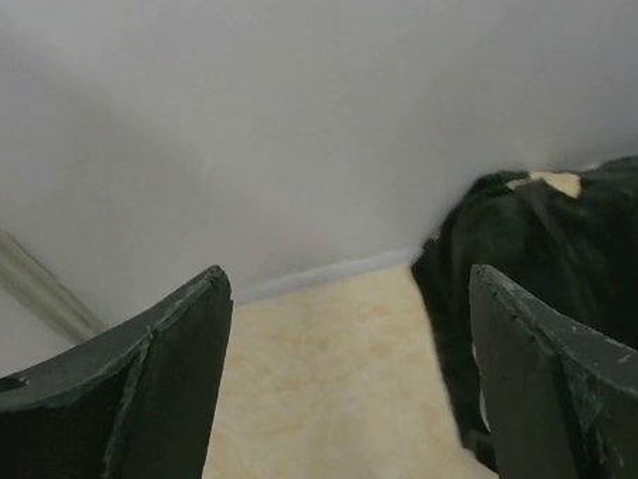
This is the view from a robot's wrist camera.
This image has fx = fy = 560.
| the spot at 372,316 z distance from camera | 28.6 inches |
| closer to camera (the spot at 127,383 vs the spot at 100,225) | The spot at 127,383 |
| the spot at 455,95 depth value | 22.9 inches |
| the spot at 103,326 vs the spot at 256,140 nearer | The spot at 256,140 |
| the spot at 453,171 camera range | 26.4 inches |
